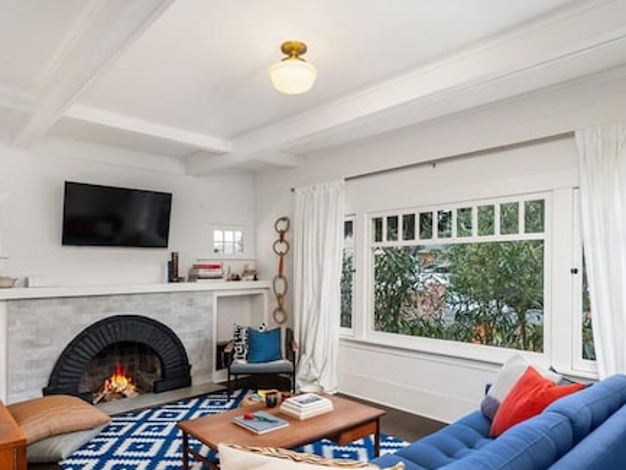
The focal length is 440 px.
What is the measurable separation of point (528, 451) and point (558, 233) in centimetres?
235

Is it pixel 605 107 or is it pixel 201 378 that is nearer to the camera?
pixel 605 107

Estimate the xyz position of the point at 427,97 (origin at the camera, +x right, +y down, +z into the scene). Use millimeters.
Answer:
(757, -906, 3039)

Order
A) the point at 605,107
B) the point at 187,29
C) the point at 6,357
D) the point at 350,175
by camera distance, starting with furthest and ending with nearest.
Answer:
the point at 350,175 > the point at 6,357 > the point at 605,107 > the point at 187,29

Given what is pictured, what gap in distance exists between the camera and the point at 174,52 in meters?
2.79

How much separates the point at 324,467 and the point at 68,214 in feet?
12.8

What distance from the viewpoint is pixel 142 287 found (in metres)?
4.49

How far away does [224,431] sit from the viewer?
8.19 ft

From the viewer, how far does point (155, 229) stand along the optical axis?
4.82 meters

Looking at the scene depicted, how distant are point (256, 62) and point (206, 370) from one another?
3.44 meters

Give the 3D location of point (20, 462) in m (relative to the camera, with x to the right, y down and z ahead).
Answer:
(-1.06, 0.82, 1.54)

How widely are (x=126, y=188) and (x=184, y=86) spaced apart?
71.2 inches

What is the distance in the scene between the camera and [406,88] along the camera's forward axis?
312cm

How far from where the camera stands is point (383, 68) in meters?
3.04

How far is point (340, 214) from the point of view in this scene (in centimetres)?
467

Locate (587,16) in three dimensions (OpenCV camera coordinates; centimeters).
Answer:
(140, -111, 238)

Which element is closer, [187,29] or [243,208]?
[187,29]

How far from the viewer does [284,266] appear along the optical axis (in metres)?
5.47

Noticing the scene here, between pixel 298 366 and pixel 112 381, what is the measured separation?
197 centimetres

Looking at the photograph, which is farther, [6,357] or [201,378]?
[201,378]

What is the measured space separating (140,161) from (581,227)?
420 cm

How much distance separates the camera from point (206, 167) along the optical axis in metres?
4.95

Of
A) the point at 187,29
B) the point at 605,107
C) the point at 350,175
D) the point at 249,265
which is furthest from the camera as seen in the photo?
the point at 249,265
